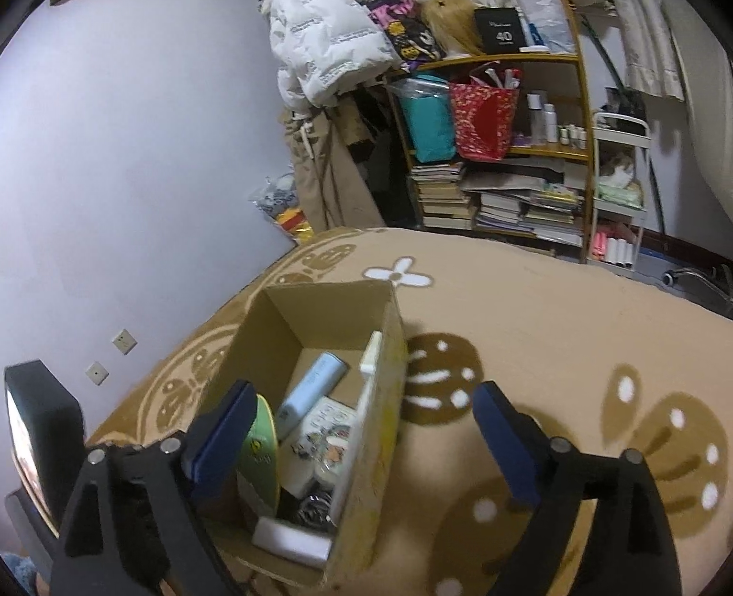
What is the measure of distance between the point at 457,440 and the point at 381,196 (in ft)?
3.780

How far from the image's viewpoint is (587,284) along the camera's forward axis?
31.8 centimetres

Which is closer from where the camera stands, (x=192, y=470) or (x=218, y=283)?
(x=192, y=470)

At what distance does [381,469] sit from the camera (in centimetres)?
20.3

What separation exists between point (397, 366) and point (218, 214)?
1155mm

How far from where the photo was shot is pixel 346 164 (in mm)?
1068

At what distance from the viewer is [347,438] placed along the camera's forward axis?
223 mm

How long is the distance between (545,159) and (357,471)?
1037 millimetres

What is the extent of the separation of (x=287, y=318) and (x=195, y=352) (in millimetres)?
262

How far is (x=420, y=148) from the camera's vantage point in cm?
93.5

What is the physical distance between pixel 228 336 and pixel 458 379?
0.374 meters

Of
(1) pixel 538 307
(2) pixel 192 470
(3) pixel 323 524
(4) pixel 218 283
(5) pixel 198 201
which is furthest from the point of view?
(4) pixel 218 283

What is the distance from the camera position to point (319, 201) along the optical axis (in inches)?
45.25

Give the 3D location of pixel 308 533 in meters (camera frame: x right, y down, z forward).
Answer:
(-0.042, 0.173, 0.164)

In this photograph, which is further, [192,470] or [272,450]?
[272,450]

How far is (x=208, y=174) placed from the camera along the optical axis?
1034 mm

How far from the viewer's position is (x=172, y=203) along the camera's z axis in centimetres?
95.8

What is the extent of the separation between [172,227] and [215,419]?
3.967 ft

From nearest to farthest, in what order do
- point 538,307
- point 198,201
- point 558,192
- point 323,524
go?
point 323,524 → point 538,307 → point 558,192 → point 198,201

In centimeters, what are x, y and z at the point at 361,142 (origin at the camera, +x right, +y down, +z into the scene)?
(-1.7, -62.2, 107.1)

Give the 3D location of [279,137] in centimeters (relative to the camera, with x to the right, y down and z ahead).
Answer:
(-40.6, -75.5, 120.2)

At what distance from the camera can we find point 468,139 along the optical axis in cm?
77.6

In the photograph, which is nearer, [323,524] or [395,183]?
[323,524]
